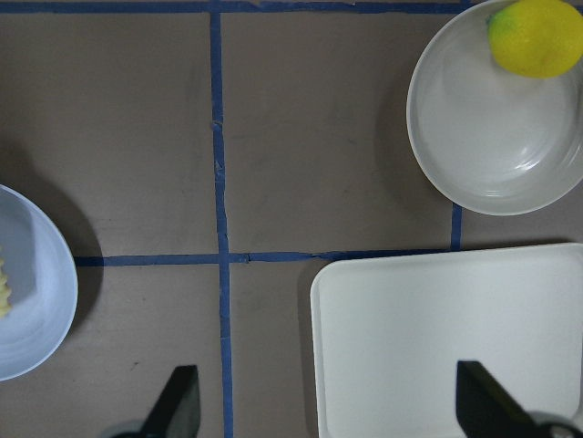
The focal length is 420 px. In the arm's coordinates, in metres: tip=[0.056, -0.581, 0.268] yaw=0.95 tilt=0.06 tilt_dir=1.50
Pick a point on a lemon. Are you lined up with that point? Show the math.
Lemon: pixel (535, 36)
Spot straight below the gripper: (293, 254)
Error right in the picture ≈ 0.205 m
Error up in the picture ≈ 0.191 m
Picture right, in the arm's axes = (cos(yaw), sin(yaw)) = (cos(0.95), sin(0.95)) = (0.582, 0.813)
Picture up, in the arm's axes = (-sin(yaw), cos(yaw)) = (-0.813, 0.582)
Move = error right * picture right + error up * picture up = 0.205 * (0.582, 0.813) + 0.191 * (-0.813, 0.582) = (-0.036, 0.278) m
Target = tip + move = (0.056, -0.581) + (-0.036, 0.278) = (0.020, -0.303) m
Length of the move = sqrt((-0.036)^2 + 0.278^2) = 0.280 m
Lined up (within 0.02 m)? 0.280 >= 0.02, so no
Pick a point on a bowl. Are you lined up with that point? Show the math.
Bowl: pixel (39, 265)
Spot straight below the gripper: (293, 254)
Error right in the picture ≈ -0.251 m
Error up in the picture ≈ -0.002 m
Picture right, in the arm's axes = (cos(yaw), sin(yaw)) = (cos(0.95), sin(0.95)) = (0.582, 0.813)
Picture up, in the arm's axes = (-sin(yaw), cos(yaw)) = (-0.813, 0.582)
Move = error right * picture right + error up * picture up = -0.251 * (0.582, 0.813) + (-0.002) * (-0.813, 0.582) = (-0.144, -0.205) m
Target = tip + move = (0.056, -0.581) + (-0.144, -0.205) = (-0.088, -0.786) m
Length of the move = sqrt((-0.144)^2 + (-0.205)^2) = 0.251 m
Lined up (within 0.02 m)? 0.251 >= 0.02, so no
